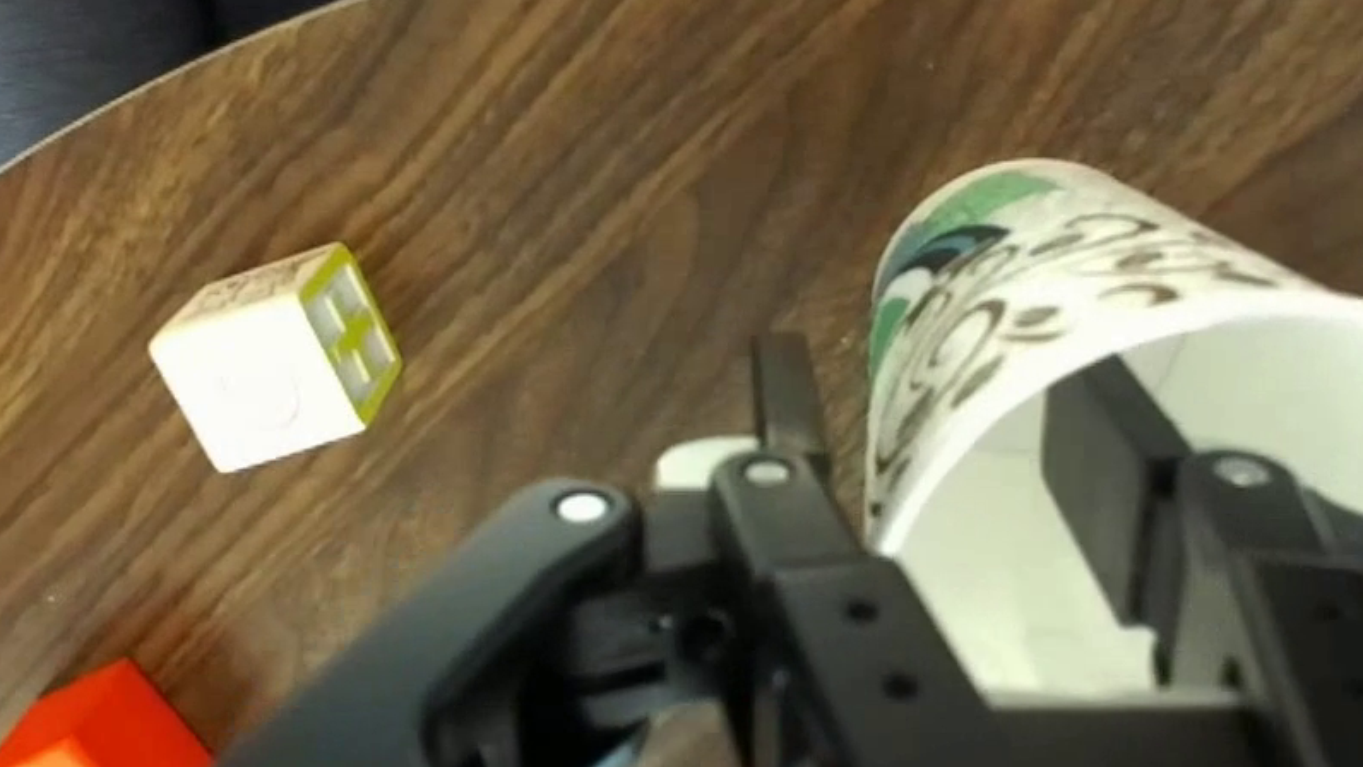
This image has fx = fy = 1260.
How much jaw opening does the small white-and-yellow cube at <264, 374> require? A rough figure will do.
4 cm.

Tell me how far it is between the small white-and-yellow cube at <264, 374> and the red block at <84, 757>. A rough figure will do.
10 cm.

